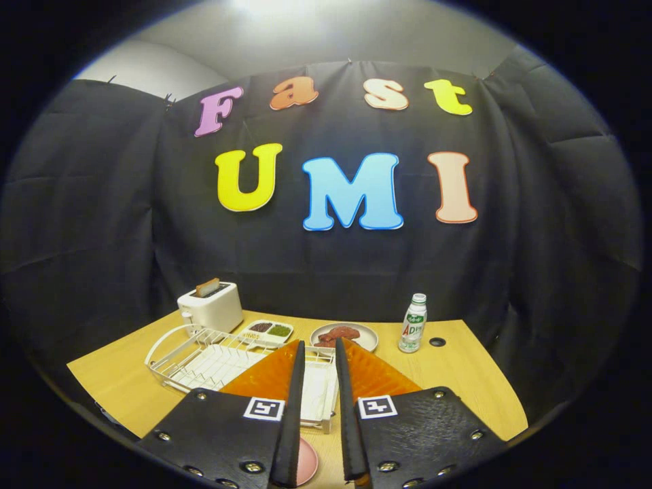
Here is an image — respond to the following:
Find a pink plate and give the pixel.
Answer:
(307, 462)

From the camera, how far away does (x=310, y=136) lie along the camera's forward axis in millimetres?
737

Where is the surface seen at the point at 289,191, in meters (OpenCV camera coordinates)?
(-0.129, -0.219, 0.768)

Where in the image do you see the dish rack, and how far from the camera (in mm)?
(200,360), 440 mm

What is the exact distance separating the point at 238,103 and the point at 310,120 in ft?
1.28

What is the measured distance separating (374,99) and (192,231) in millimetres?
979

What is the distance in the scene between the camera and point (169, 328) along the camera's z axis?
60.1 centimetres

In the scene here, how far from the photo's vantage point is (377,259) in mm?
737

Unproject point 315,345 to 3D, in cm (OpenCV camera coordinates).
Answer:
(-2.8, 32.4, 56.5)

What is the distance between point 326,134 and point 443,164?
1.429ft

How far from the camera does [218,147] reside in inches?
31.22

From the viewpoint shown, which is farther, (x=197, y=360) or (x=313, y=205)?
(x=313, y=205)

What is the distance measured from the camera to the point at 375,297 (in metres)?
0.75

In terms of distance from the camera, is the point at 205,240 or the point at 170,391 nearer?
the point at 170,391

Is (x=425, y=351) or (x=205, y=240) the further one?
(x=205, y=240)

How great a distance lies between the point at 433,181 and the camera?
0.68 metres

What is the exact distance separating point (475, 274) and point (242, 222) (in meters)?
0.91

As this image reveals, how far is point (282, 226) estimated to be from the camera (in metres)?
0.78

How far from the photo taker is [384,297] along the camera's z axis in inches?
29.30
